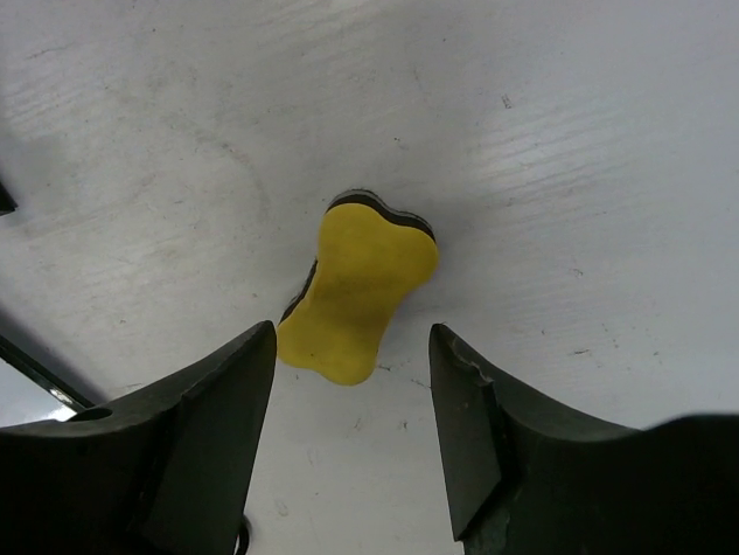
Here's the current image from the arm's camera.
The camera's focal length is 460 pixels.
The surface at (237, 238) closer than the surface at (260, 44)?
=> No
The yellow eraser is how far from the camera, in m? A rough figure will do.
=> 0.16
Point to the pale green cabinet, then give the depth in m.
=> Not in this picture
